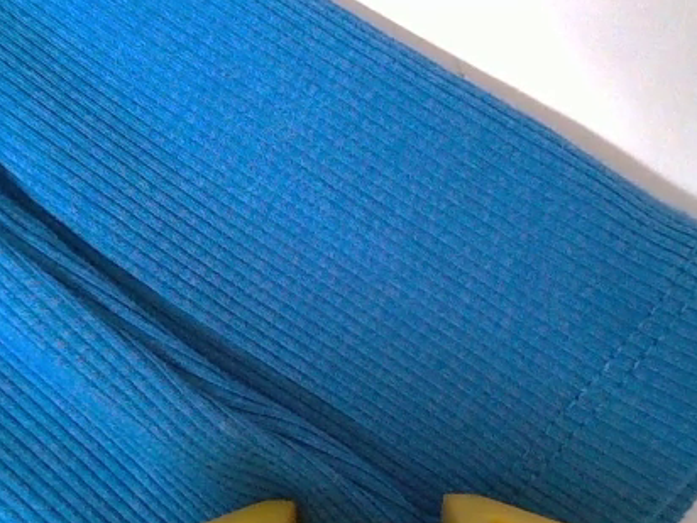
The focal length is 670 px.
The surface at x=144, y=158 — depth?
Somewhere near 9.9 cm.
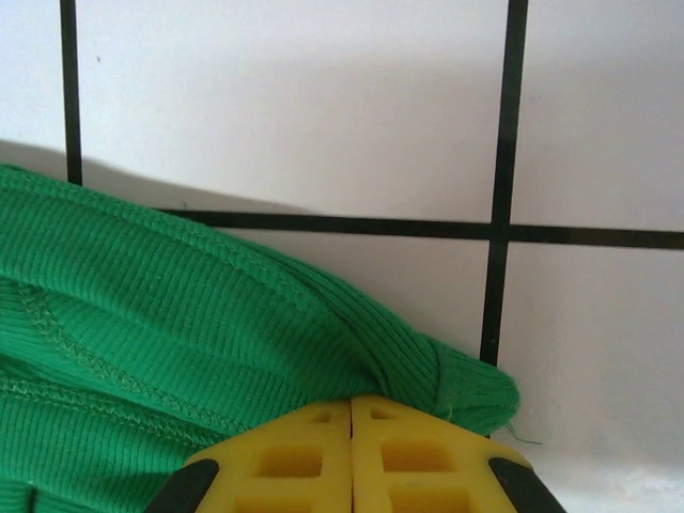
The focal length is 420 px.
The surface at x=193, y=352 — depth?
Somewhere near 9.4 cm.
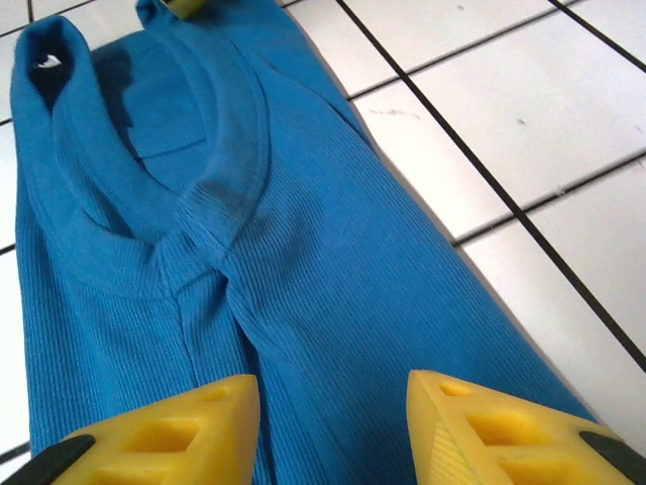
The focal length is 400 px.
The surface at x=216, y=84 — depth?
Somewhere near 22.4 cm.
